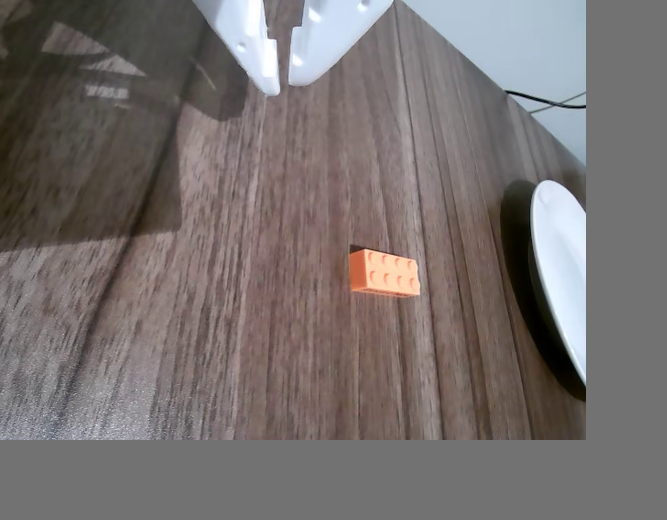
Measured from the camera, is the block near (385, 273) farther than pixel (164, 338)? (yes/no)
Yes

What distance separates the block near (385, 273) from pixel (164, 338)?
90 mm

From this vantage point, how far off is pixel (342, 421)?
120 mm

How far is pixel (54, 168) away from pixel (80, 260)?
28 mm

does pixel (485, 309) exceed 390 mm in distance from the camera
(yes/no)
No

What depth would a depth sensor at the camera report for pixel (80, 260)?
89 mm

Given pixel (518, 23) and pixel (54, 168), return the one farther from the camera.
Pixel (518, 23)

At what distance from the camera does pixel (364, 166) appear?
176 mm

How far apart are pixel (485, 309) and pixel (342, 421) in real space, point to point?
128 mm

